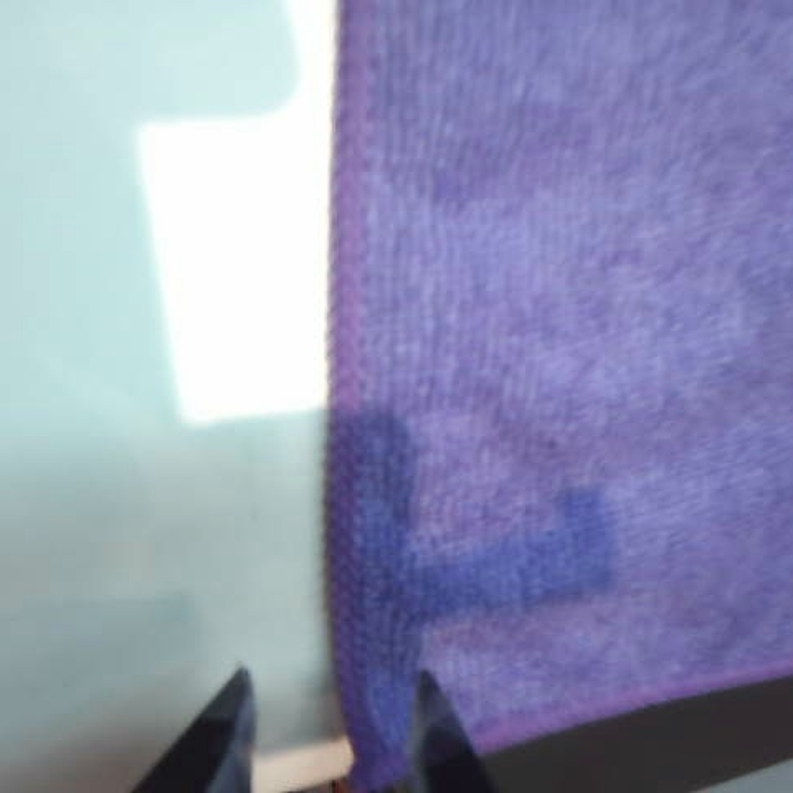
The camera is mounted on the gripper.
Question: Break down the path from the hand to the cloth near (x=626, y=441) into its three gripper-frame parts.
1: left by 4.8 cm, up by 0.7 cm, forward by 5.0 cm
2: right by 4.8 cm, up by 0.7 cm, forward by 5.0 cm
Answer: 2

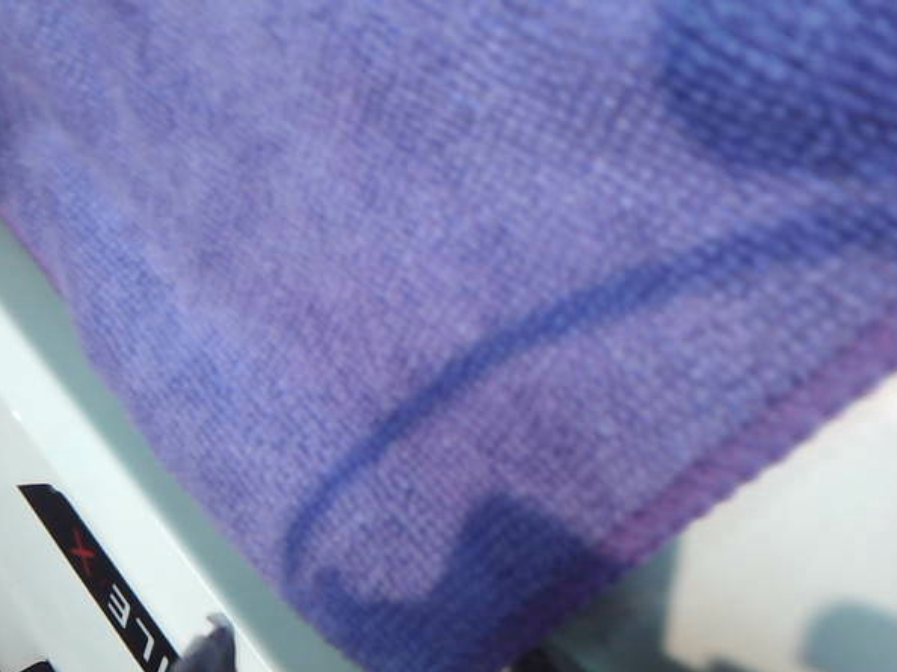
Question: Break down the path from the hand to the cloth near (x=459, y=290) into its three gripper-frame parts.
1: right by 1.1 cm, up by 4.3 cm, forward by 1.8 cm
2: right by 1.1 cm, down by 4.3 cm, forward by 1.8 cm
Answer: 1

